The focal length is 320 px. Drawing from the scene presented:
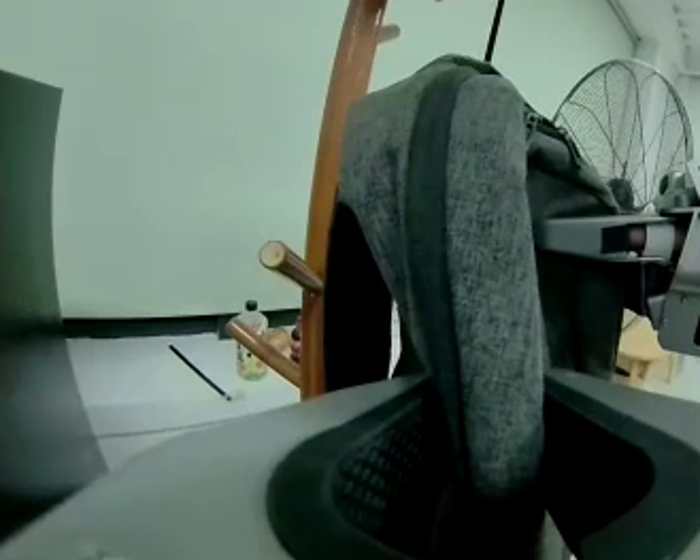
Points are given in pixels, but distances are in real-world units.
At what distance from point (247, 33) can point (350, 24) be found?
0.77 m

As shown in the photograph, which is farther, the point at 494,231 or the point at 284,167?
the point at 284,167

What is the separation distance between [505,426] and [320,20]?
109.9 cm

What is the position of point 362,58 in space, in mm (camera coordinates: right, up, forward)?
(-1, 175, 227)

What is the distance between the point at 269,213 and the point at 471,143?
3.316 feet

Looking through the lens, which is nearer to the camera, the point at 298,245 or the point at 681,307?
the point at 681,307

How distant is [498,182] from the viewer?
0.07 m

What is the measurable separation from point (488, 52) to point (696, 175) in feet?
4.31

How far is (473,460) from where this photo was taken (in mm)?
87

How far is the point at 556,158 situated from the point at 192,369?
41.61 inches

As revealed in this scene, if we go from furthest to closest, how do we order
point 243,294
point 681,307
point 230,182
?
1. point 243,294
2. point 230,182
3. point 681,307

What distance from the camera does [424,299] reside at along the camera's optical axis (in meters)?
0.09

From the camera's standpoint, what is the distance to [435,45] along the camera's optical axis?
956 mm

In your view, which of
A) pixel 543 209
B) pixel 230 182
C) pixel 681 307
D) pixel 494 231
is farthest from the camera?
pixel 230 182

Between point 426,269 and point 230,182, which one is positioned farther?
point 230,182

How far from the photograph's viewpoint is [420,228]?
0.293 feet

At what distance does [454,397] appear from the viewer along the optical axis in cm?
8.8

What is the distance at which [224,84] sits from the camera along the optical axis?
816 mm

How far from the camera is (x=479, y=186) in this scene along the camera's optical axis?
0.08 metres

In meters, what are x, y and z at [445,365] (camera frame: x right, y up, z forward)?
(0.026, -0.025, 0.089)

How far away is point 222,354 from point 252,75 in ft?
2.69

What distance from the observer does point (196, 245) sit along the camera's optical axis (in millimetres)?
987

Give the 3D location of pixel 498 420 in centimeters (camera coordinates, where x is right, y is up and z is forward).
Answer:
(3.8, -4.0, 8.1)
